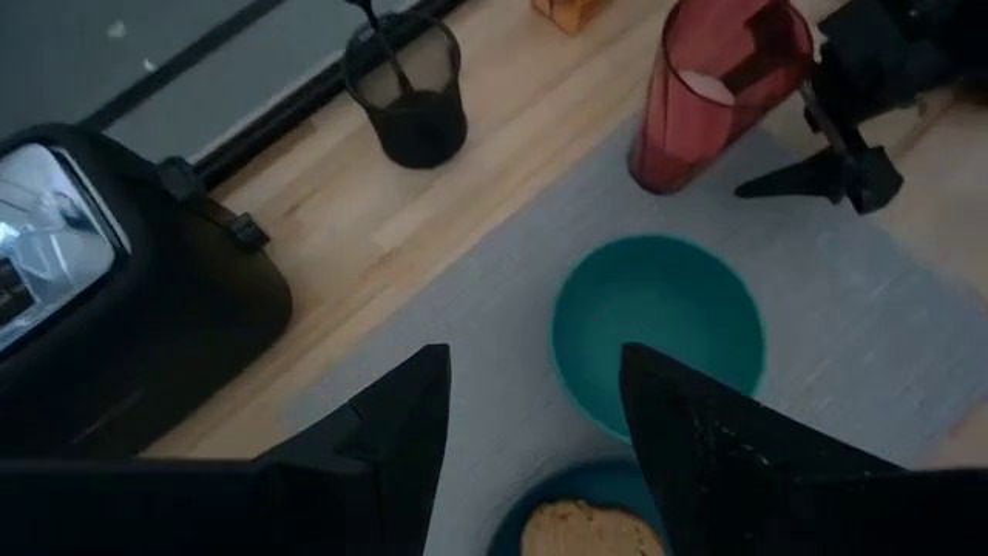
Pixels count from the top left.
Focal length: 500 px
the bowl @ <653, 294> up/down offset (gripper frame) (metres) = down: 0.095
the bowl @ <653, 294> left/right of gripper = right
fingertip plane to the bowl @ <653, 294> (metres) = 0.290
